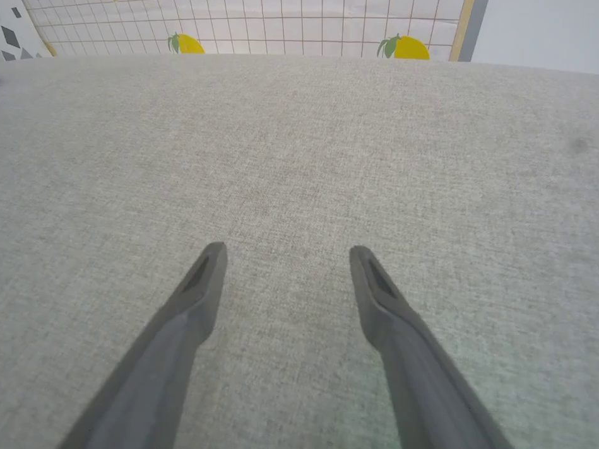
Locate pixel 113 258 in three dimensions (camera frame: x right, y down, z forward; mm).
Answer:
(-80, 15, 129)

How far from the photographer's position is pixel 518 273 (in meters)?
0.12

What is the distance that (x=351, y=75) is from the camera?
0.833 feet

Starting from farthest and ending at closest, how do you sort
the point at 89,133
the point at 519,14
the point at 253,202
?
the point at 519,14 > the point at 89,133 > the point at 253,202

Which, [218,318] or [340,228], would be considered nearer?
[218,318]

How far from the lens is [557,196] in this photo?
0.14 m

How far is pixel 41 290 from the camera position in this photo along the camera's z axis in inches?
4.74

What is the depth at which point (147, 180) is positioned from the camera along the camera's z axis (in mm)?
163

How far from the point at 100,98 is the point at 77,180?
115mm

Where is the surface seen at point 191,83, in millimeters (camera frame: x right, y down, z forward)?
(-90, -119, 254)

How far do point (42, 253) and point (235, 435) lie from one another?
0.12m

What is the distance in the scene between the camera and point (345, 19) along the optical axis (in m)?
0.71

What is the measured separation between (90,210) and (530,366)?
189 millimetres

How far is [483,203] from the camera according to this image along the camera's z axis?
14.4 centimetres

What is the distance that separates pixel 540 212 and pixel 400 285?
0.07m

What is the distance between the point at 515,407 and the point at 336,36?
817 millimetres

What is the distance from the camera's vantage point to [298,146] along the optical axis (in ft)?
0.58

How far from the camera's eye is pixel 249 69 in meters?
0.27

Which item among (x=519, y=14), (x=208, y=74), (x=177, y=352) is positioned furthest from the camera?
(x=519, y=14)

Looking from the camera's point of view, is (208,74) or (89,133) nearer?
(89,133)

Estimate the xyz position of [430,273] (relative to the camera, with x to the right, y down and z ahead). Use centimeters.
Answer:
(4.9, 1.8, 12.0)

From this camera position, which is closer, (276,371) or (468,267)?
(276,371)

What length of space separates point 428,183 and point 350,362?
95mm
